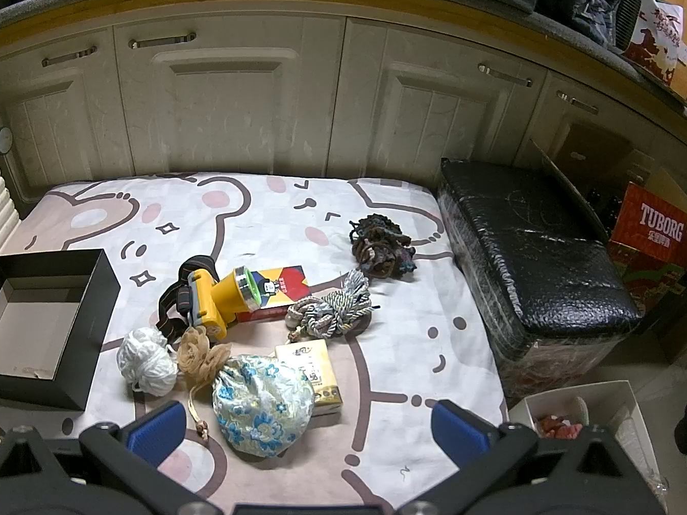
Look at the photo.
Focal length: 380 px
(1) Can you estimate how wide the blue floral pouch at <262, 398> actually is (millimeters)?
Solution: 95 mm
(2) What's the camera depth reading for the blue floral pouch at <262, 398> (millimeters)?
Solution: 332 mm
